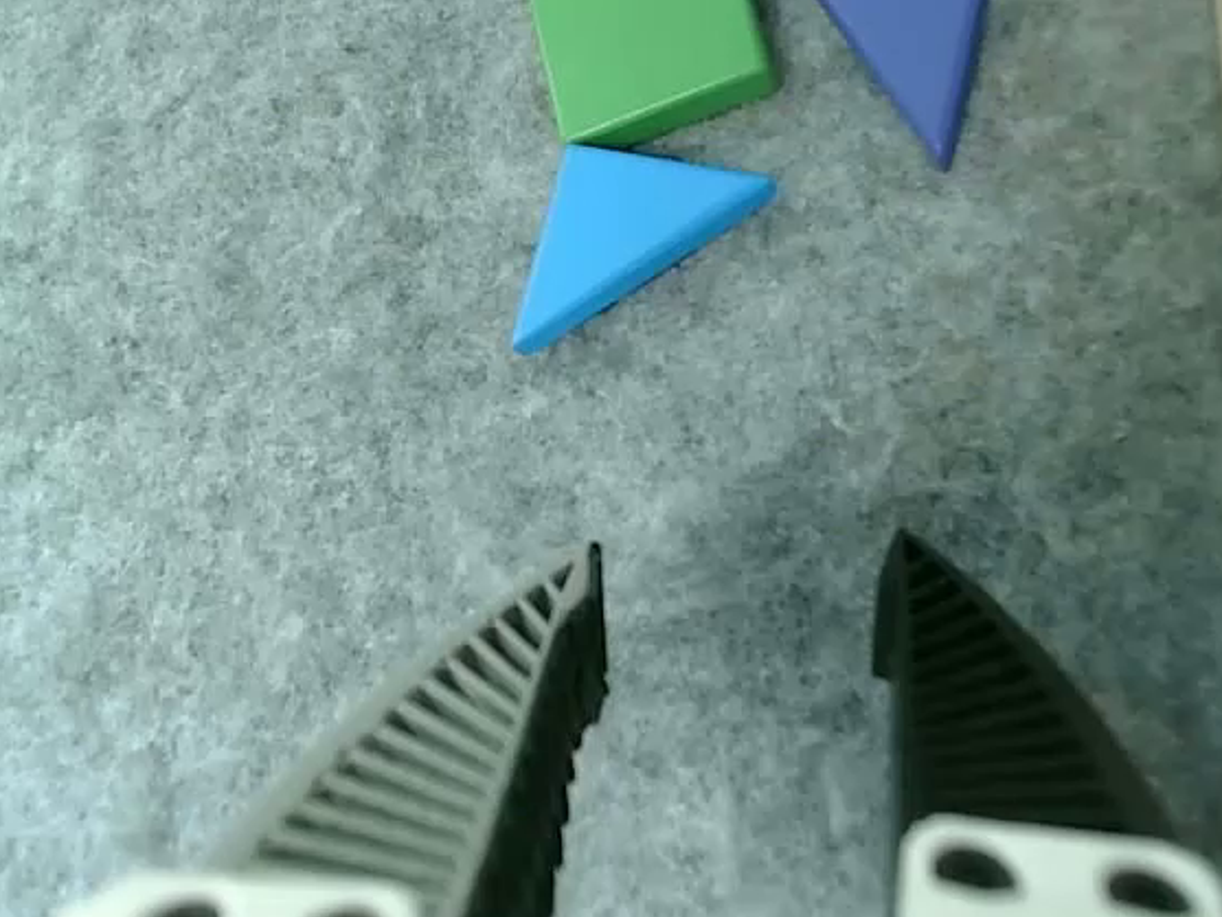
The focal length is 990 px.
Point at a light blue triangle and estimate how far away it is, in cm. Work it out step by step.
Position in the image: (619, 233)
Edges: (566, 147), (653, 279)
Apparent size = √((653 - 566)² + (279 - 147)²) = 158 px
True size ≈ 2.4 cm
Distance from the camera = focal length · true size / apparent size = 990 · 2.4 / 158 = 15.0 cm
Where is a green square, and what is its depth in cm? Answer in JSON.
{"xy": [650, 14], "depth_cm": 15.1}
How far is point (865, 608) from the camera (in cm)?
13.9
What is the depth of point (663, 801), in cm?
14.1
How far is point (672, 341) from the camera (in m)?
0.152
